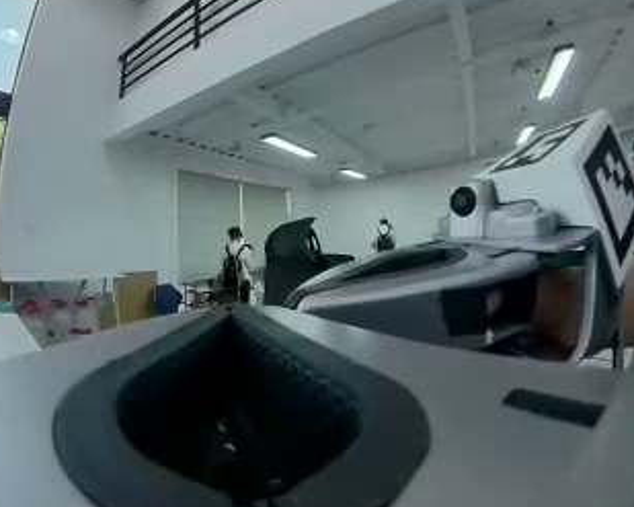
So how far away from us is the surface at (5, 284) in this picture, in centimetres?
Somewhere near 196.4 centimetres.

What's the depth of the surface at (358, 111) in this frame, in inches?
About 149.9 inches from the camera.

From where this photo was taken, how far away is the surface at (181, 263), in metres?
Roughly 4.429 metres.

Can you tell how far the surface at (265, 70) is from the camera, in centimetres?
Roughly 204.3 centimetres.

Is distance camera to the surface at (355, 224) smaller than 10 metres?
Yes.

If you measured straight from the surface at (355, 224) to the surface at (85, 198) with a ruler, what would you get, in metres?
I'd say 5.446 metres.

